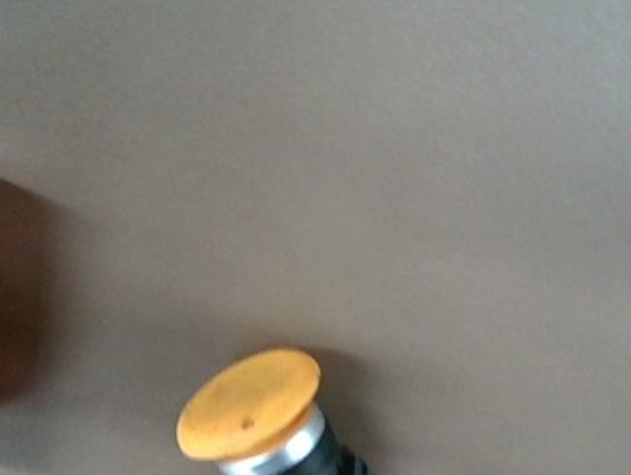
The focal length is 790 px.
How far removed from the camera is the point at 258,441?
180 mm

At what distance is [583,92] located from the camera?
0.175 meters

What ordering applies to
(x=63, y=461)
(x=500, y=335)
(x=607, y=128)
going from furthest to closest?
(x=63, y=461) → (x=500, y=335) → (x=607, y=128)

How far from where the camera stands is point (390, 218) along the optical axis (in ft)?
0.620

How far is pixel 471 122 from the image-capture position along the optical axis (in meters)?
0.180

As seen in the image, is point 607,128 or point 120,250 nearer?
point 607,128

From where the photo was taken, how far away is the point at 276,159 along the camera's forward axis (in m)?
0.186

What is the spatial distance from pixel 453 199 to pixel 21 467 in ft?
0.479

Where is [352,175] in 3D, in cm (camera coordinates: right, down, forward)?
(0.8, -1.4, 18.6)

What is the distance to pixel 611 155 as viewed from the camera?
0.179 m

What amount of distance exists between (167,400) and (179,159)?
0.224 feet

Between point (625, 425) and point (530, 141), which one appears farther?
point (625, 425)

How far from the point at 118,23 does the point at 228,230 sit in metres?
0.052

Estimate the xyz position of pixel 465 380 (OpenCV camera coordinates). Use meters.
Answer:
(0.039, 0.038, 0.203)

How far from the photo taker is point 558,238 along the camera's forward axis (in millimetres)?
187

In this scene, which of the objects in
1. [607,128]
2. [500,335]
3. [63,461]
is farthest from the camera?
[63,461]

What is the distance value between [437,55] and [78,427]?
13.8cm

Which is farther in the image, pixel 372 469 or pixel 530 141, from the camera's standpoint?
pixel 372 469

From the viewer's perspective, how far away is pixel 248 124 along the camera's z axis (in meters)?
0.184

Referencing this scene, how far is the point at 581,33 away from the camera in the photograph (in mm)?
171

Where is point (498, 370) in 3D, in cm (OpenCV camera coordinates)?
(4.7, 3.5, 20.1)

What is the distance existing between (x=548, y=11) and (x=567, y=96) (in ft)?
0.060

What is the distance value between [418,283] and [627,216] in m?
0.051
